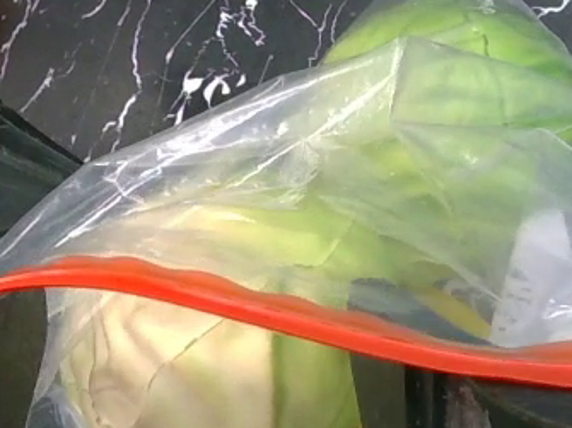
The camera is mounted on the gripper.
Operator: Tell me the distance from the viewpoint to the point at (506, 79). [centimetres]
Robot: Roughly 20.7 cm.
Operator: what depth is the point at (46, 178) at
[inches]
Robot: 8.3 in, roughly.
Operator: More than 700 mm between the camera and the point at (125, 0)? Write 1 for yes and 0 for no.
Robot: 0
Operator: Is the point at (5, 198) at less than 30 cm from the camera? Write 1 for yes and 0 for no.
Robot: 1
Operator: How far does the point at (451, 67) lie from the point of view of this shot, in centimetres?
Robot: The point at (451, 67) sits about 20.4 cm away.
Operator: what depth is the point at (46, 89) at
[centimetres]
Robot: It's about 33.2 cm away.
